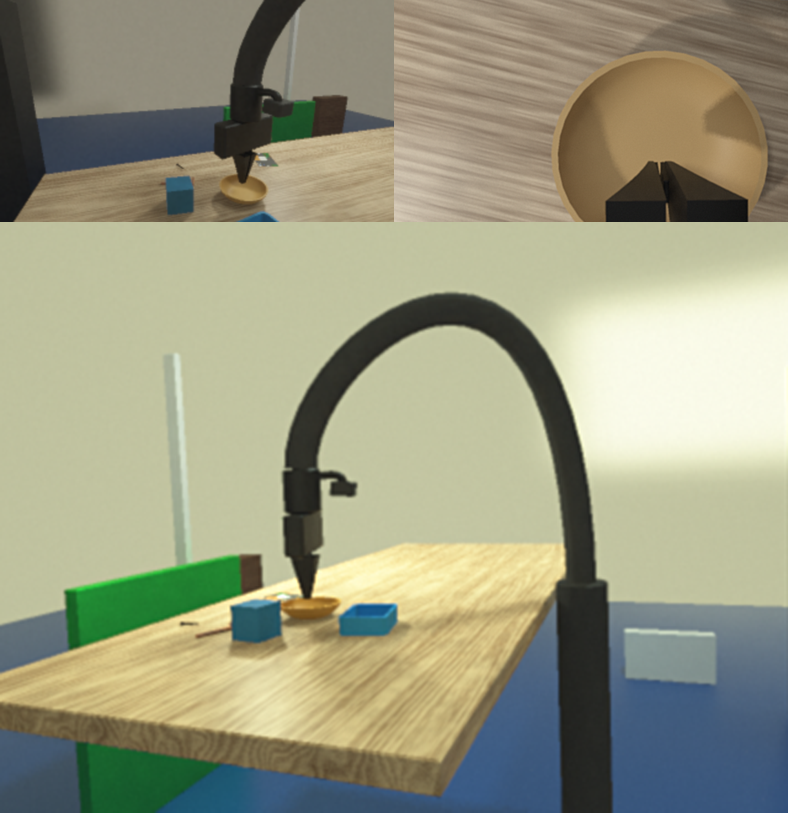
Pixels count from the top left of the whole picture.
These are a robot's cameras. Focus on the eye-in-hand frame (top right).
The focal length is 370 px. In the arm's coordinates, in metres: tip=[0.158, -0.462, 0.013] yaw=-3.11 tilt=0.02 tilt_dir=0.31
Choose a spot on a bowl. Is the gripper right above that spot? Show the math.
Bowl: pixel (656, 128)
Going straight down, the gripper lands at: (656, 153)
Gap right in the image: about -0.001 m
Gap up in the image: about 0.014 m
Image right, in the arm's axes = (cos(yaw), sin(yaw)) = (cos(-3.11), sin(-3.11)) = (-1.000, -0.032)
Image up, in the arm's axes = (-sin(yaw), cos(yaw)) = (0.032, -1.000)
Move = gap right * image right + gap up * image up = -0.001 * (-1.000, -0.032) + 0.014 * (0.032, -1.000) = (0.001, -0.014) m
New position = tip + move = (0.158, -0.462) + (0.001, -0.014) = (0.159, -0.476) m
Distance to move = sqrt(0.001^2 + (-0.014)^2) = 0.014 m
Lined up (within 0.02 m)? 0.014 < 0.02, so yes
